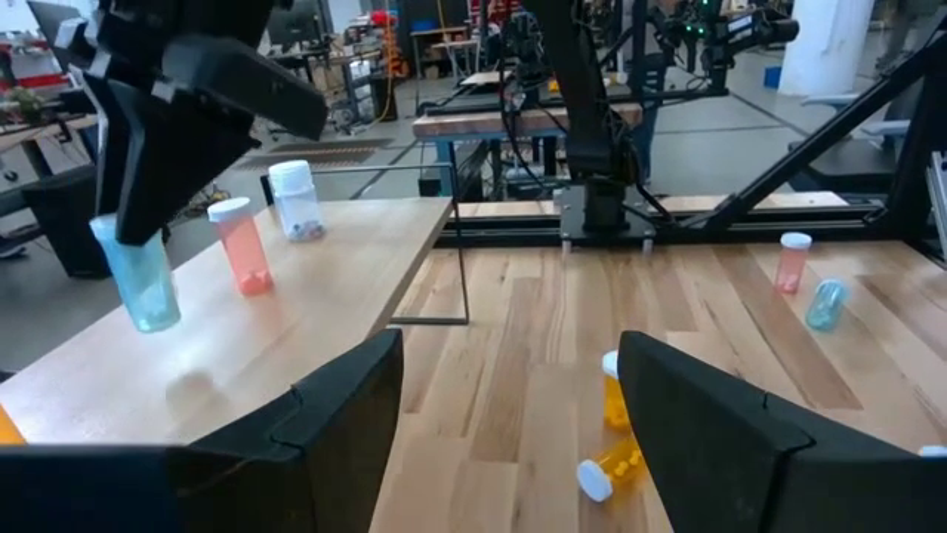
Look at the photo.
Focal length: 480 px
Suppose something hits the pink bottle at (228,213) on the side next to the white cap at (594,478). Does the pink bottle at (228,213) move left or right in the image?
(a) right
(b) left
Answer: (b) left
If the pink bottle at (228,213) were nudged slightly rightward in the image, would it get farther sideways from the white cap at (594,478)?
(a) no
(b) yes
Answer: (a) no
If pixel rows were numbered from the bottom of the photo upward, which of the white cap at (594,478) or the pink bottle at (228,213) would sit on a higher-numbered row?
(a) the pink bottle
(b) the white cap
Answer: (a) the pink bottle
